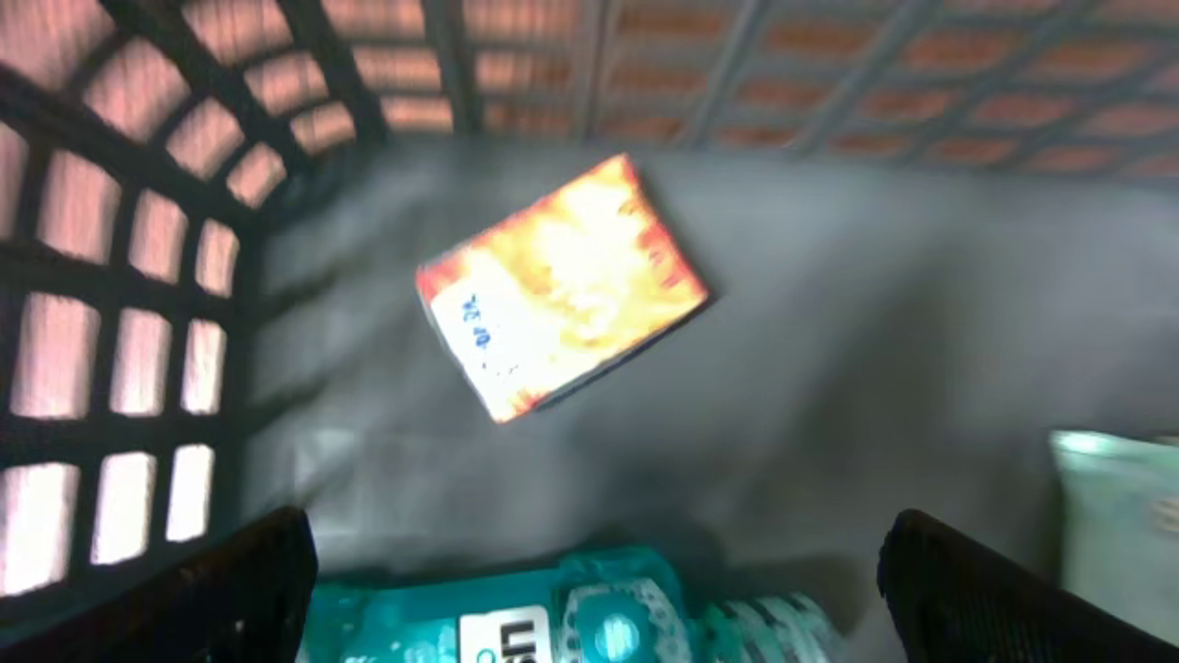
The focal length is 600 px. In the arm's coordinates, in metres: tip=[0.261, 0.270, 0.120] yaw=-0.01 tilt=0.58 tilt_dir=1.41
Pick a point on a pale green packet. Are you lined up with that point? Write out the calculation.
Pale green packet: pixel (1119, 470)
Going straight down, the gripper lands at: (560, 468)
Error right in the image ≈ 0.178 m
Error up in the image ≈ 0.002 m
Image right, in the arm's axes = (cos(yaw), sin(yaw)) = (cos(-0.01), sin(-0.01)) = (1.000, -0.010)
Image up, in the arm's axes = (-sin(yaw), cos(yaw)) = (0.010, 1.000)
Move = error right × image right + error up × image up = 0.178 × (1.000, -0.010) + 0.002 × (0.010, 1.000) = (0.178, 0.000) m
Target = tip + move = (0.261, 0.270) + (0.178, 0.000) = (0.439, 0.270) m
Length of the move = √(0.178² + 0.000²) = 0.178 m
Lined up (within 0.02 m)? 0.178 ≥ 0.02, so no
